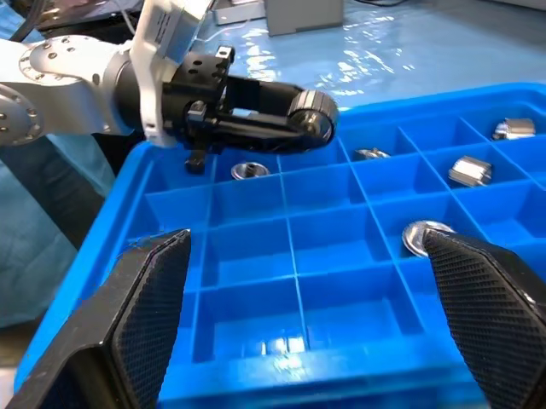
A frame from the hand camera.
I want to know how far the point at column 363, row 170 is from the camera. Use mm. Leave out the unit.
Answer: 259
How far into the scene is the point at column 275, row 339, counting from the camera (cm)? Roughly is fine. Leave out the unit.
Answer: 19
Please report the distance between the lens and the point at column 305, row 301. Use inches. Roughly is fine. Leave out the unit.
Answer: 8
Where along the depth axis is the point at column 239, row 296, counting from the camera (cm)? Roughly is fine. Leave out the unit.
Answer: 19
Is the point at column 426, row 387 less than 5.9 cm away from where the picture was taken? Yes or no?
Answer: No
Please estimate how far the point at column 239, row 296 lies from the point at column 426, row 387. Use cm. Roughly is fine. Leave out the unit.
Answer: 10
